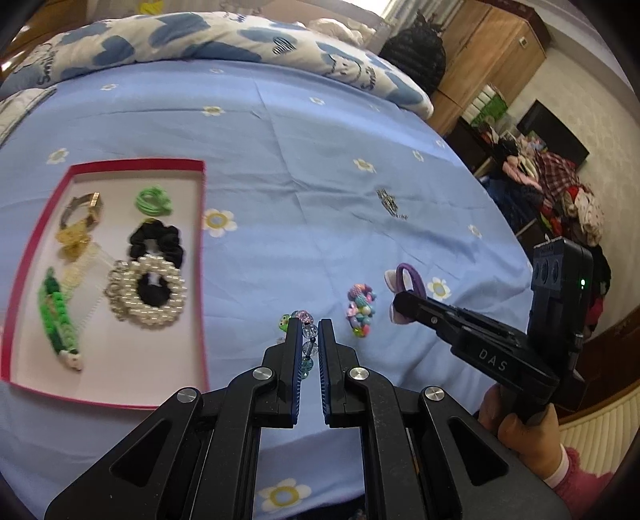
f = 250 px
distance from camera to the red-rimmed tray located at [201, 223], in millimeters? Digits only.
242
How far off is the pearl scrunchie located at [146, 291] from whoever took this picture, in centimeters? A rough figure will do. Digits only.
18
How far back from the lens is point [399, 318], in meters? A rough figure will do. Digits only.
0.20
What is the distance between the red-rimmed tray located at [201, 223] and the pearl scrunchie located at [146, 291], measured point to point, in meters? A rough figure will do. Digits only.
0.10
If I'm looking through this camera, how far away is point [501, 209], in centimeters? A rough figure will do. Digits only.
148
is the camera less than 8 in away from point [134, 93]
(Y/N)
N
